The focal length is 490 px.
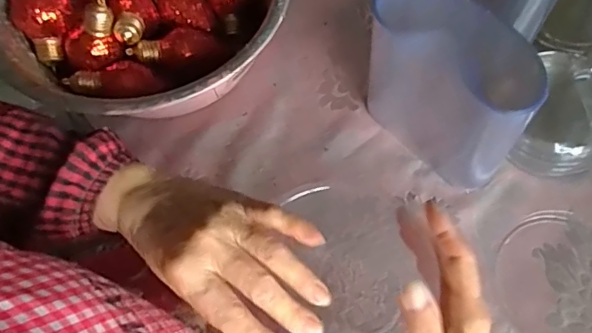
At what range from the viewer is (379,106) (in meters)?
0.503

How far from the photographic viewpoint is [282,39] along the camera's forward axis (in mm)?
563

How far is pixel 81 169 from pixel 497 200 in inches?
14.22

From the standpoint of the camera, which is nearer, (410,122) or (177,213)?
(177,213)

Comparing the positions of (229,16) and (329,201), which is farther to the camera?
(229,16)

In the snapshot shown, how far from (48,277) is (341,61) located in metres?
0.384

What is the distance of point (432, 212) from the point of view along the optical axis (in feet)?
1.009

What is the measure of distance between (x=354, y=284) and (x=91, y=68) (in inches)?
13.03

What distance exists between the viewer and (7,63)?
457 mm

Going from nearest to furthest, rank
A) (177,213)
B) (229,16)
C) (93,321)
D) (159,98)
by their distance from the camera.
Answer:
(93,321) < (177,213) < (159,98) < (229,16)

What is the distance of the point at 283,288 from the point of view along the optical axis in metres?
0.288

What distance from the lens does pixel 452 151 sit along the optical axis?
1.502 feet

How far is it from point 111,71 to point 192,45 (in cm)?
8.1

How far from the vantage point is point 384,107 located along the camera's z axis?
49.4cm

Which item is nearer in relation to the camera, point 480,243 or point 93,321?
point 93,321

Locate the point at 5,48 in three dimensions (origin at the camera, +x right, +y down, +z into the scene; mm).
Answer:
(-257, -107, 468)

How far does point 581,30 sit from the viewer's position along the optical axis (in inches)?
21.60

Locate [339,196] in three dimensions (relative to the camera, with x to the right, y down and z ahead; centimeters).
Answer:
(4.4, 2.9, 48.0)

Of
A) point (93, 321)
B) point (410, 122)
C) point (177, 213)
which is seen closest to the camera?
point (93, 321)

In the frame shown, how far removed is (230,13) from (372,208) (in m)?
0.266

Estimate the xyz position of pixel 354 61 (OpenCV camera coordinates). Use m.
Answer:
(0.069, -0.122, 0.552)

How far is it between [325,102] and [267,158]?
0.089 m

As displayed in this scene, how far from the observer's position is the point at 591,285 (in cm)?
42.1
